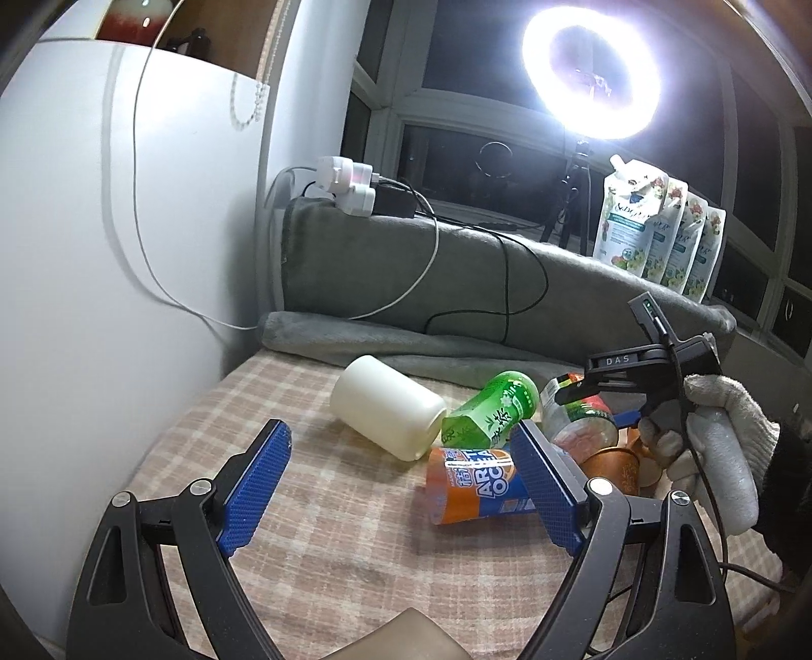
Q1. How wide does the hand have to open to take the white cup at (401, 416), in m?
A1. Approx. 0.07 m

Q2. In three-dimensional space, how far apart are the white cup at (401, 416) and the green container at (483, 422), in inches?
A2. Approx. 3 in

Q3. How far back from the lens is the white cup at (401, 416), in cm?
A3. Approx. 26 cm

